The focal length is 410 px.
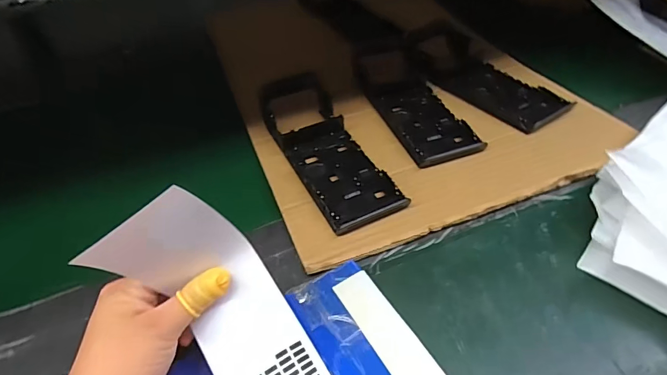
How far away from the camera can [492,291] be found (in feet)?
1.100

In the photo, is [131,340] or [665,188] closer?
[131,340]

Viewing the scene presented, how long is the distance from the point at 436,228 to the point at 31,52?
949 millimetres

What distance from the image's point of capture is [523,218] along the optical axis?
0.380 metres

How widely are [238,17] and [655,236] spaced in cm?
65.4

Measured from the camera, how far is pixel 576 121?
44.5cm

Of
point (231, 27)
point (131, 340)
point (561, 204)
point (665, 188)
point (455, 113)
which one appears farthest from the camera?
point (231, 27)

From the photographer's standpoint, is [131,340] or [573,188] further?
[573,188]

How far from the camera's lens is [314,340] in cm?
30.5

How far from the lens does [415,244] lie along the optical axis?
367 mm

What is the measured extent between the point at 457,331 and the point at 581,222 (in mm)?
160

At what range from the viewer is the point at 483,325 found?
12.47 inches

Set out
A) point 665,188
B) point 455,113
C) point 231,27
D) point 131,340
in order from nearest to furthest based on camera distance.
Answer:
point 131,340 < point 665,188 < point 455,113 < point 231,27

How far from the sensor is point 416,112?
488 millimetres

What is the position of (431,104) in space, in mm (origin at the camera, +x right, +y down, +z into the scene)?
(119, -101, 496)

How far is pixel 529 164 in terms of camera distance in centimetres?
41.4

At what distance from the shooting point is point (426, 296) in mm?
333

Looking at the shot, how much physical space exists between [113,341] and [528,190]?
0.360 metres

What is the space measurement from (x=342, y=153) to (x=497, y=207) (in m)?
0.165

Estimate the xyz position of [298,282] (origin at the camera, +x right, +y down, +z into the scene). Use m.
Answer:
(-0.030, 0.081, 0.349)

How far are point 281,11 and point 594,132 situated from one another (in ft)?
1.705

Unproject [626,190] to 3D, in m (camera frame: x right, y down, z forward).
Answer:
(0.228, 0.002, 0.317)

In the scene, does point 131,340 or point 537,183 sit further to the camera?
point 537,183
